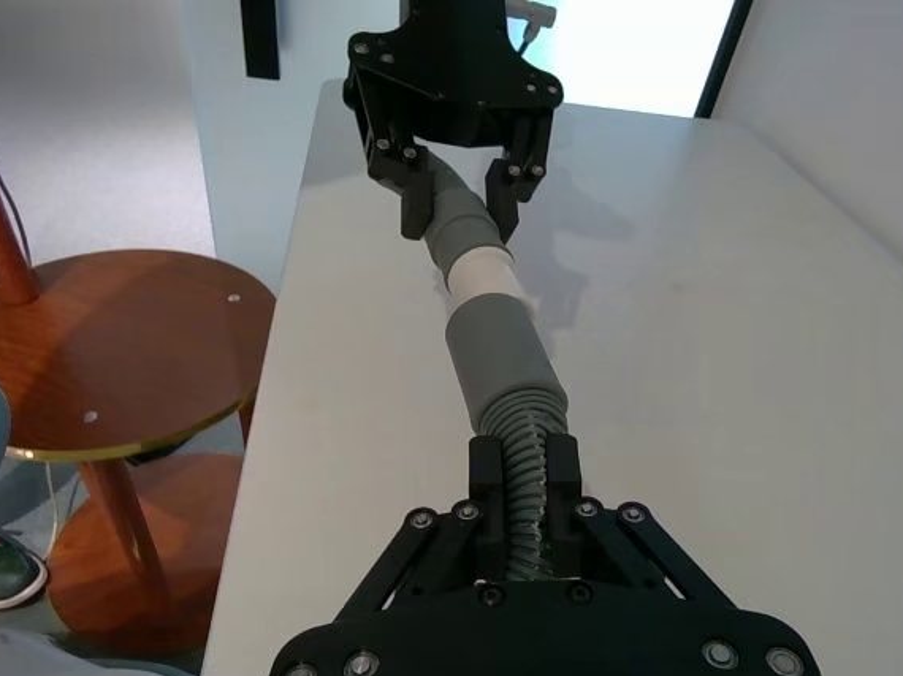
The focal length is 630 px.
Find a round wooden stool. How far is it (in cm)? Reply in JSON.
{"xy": [135, 349], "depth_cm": 83.3}
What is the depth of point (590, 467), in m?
0.314
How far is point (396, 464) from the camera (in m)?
0.290
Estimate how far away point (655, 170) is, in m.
0.627
